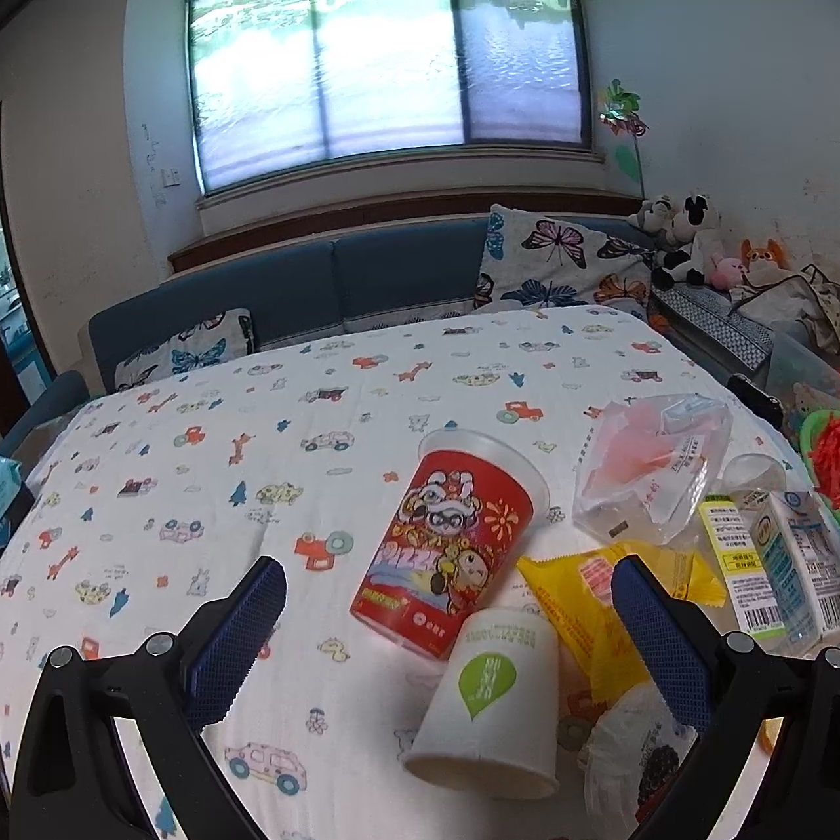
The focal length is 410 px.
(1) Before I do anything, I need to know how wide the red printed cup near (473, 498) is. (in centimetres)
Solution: 6.5 centimetres
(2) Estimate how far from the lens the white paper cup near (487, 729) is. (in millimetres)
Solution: 122 millimetres
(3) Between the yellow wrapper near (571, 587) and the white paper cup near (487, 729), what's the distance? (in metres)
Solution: 0.095 metres
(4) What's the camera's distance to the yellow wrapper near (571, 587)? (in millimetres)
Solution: 197 millimetres
